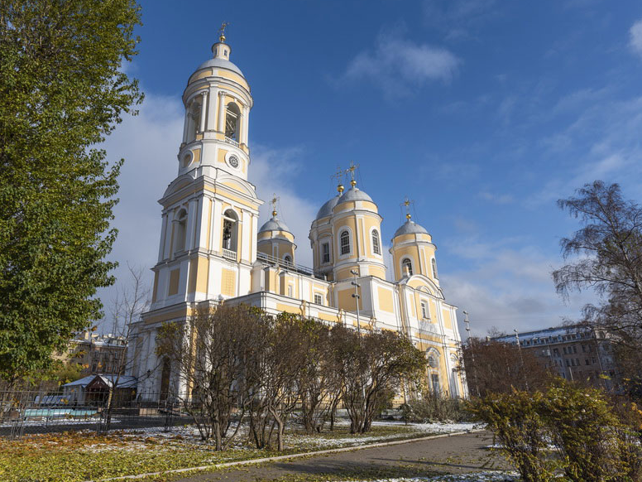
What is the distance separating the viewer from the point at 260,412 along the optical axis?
11.3 metres

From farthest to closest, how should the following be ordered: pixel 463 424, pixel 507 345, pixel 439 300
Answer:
pixel 439 300
pixel 507 345
pixel 463 424

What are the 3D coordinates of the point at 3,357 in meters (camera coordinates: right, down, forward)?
(-6.47, 2.37, 8.32)

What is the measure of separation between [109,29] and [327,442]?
46.1ft

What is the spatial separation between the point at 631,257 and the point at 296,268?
26230 mm

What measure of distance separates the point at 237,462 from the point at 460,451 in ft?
20.2

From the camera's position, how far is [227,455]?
9.65 m

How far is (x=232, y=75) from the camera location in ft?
111

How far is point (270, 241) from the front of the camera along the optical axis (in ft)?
153

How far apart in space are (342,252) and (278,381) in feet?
102

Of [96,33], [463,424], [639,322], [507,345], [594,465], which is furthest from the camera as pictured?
[507,345]

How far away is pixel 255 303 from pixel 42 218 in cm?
1750

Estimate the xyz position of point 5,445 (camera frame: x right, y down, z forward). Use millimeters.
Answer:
(-7879, 5111, 10180)

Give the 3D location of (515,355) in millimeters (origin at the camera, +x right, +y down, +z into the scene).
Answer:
(14329, 8492, 31384)

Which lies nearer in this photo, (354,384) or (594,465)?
(594,465)

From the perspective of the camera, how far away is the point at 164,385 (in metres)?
25.5

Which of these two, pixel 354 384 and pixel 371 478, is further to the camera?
pixel 354 384

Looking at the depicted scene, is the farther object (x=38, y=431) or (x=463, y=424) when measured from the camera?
(x=463, y=424)

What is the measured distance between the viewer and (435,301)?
43.0 m

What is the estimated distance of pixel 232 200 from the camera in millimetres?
30330

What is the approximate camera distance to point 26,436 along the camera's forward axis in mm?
12518

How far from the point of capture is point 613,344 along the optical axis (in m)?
16.5

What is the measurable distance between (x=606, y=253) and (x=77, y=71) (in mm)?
18703
